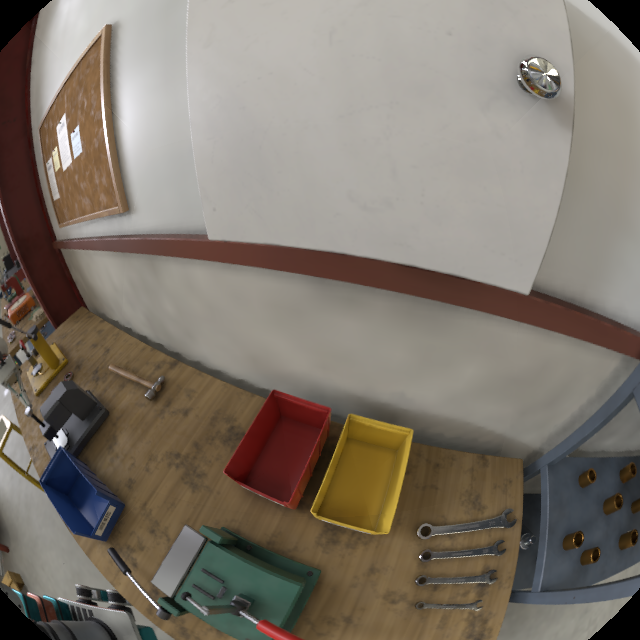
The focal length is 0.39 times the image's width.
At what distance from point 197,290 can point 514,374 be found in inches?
30.18

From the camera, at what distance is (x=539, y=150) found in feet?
0.345

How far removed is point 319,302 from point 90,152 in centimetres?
83.4

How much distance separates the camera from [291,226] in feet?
0.758

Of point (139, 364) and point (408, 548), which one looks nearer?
point (408, 548)

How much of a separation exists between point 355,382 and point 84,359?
1.182 metres

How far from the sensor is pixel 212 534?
0.317m

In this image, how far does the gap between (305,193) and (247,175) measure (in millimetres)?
64

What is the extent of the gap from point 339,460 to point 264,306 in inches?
16.17

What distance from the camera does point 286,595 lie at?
9.57 inches

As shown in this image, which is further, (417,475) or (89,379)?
(89,379)

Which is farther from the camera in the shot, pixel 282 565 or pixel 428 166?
pixel 282 565

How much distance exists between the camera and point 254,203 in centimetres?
22.8

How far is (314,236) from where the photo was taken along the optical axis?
0.753 feet

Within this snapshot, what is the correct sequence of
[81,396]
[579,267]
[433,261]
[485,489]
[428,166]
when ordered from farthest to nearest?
[81,396], [485,489], [579,267], [433,261], [428,166]

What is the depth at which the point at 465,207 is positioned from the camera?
6.38 inches

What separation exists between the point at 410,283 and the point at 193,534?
607mm

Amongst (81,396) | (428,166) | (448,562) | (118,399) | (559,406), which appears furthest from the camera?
(118,399)

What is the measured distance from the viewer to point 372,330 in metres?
0.471

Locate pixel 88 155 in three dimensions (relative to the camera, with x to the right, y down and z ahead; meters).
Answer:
(-0.708, -0.503, 0.411)

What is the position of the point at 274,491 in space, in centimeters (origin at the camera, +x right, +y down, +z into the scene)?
(-10.6, 40.1, 48.7)

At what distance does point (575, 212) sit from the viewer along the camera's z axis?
0.651 feet

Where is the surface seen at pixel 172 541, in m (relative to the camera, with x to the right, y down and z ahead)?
(-0.348, 0.522, 0.354)
